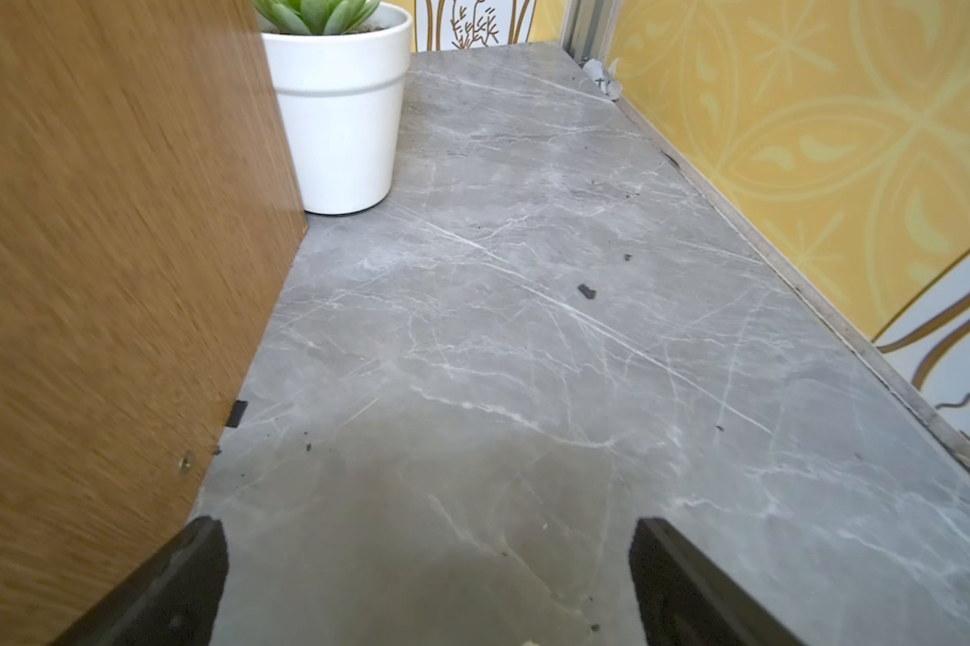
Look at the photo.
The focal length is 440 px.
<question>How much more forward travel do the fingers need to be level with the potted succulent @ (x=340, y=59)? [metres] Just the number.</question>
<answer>0.154</answer>
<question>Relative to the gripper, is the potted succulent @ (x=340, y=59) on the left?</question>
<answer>Yes</answer>
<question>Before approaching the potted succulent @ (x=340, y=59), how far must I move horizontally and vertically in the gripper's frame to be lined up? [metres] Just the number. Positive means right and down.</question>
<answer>[-0.038, -0.088]</answer>
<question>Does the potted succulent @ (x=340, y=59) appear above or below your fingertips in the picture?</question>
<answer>Above</answer>
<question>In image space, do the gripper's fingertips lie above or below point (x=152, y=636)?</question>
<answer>Above</answer>
